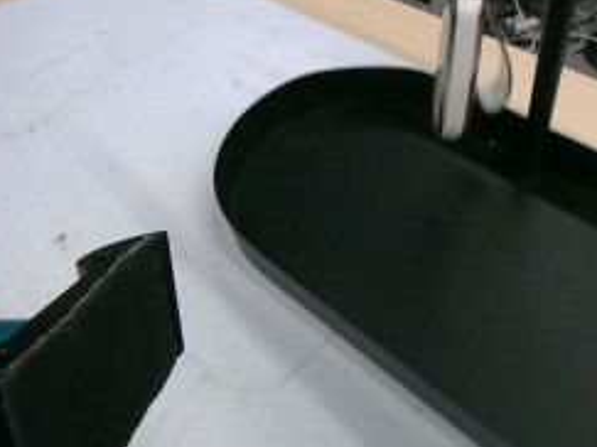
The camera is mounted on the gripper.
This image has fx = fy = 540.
Distance of the surface at column 519, row 13 relative to the surface at column 453, row 65, in inches? Reply in plain English.
=> ~55.0 inches
Say the depth of the surface at column 453, row 65. Report lengths in inches. Reply in plain English.
=> Somewhere near 9.0 inches.
How much further from the camera does the surface at column 519, row 13 appear to be than the surface at column 60, row 116, in inches? Reply in plain English.
=> By about 39.6 inches.
Please identify which of the surface at column 6, row 47 and the surface at column 8, row 136 is nearest the camera. Reply in plain English.
=> It's the surface at column 8, row 136.
Let me know the depth of the surface at column 217, row 45. Report lengths in inches. Reply in plain English.
=> The camera is 16.9 inches from the surface at column 217, row 45.
Give me the depth of the surface at column 234, row 401. Report lengths in inches. Reply in plain English.
=> Its depth is about 9.7 inches.
How far is it from the surface at column 60, row 116 over to the surface at column 217, row 45, in inches? Reply in plain English.
=> 4.9 inches or so.
